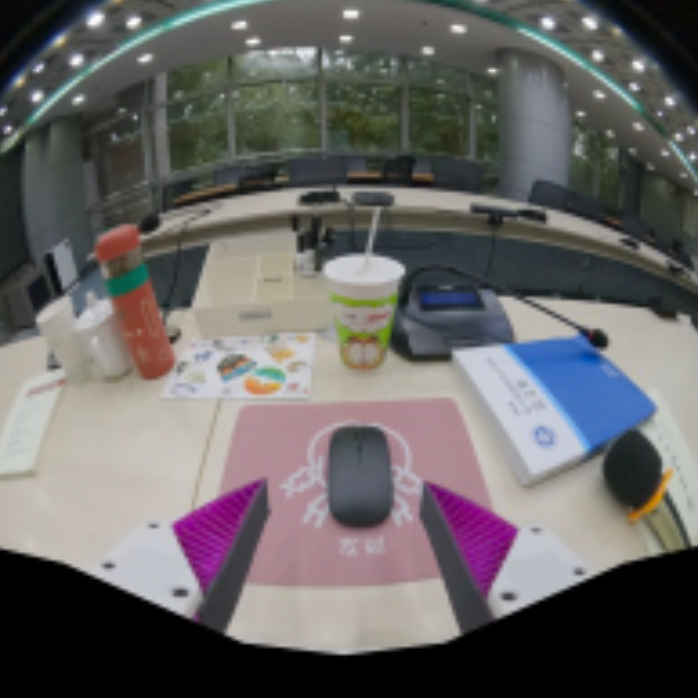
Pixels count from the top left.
Q1. the spot at (197, 229) or the spot at (406, 334) nearer to camera
A1. the spot at (406, 334)

Q2. I need to know: is the spot at (298, 254) over 1000 mm from the camera?
A2. no

Q3. Identify whichever of the spot at (443, 200) and the spot at (168, 396) lies farther from the camera.
A3. the spot at (443, 200)

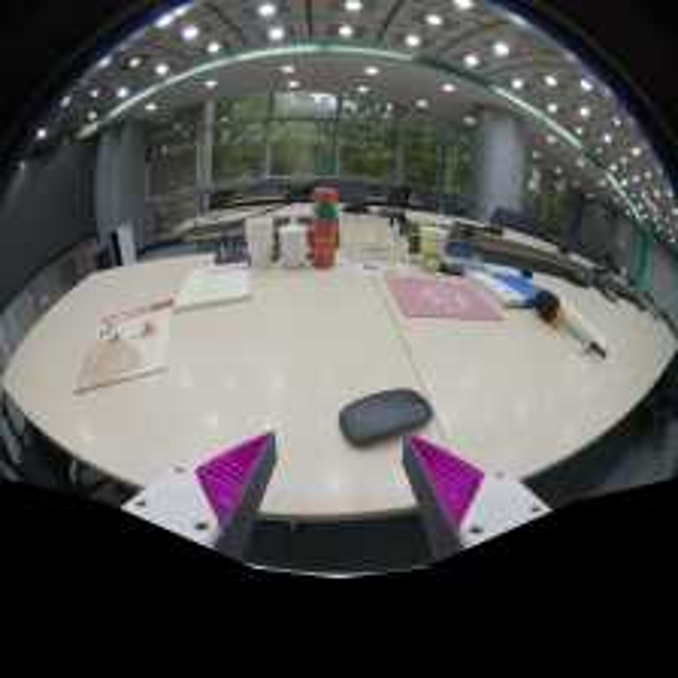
Q4. the spot at (476, 313) or the spot at (174, 201) nearer to camera
A4. the spot at (476, 313)

Q5. I need to know: is the spot at (467, 180) over 2900 mm from the camera?
A5. yes

Q6. Identify whichever of the spot at (310, 361) and the spot at (379, 177) lies farther from the camera.
A6. the spot at (379, 177)

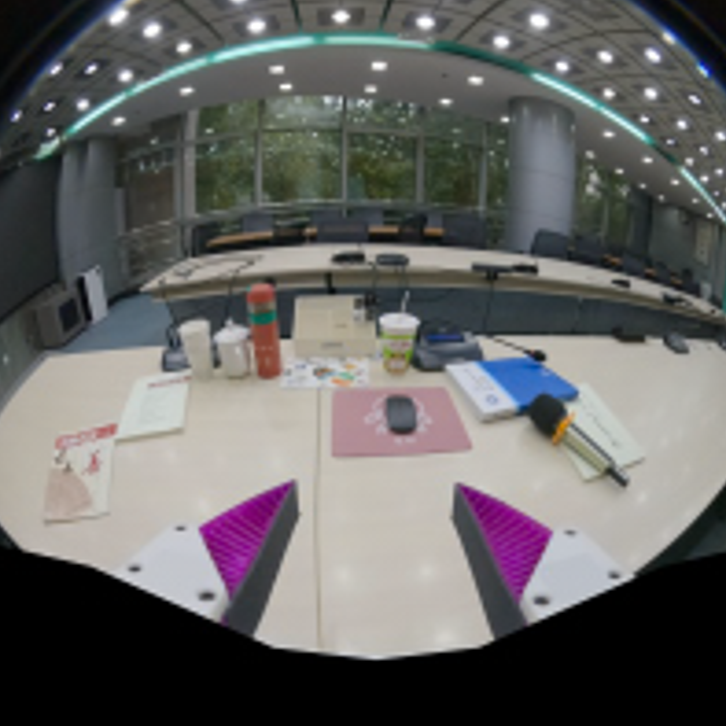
Q7. the spot at (617, 300) or the spot at (189, 569) nearer to camera
A7. the spot at (189, 569)

Q8. I need to know: is the spot at (532, 355) over 1000 mm from the camera?
A8. no

Q9. Identify whichever of the spot at (429, 197) and the spot at (595, 311) lies farther from the camera.
A9. the spot at (429, 197)

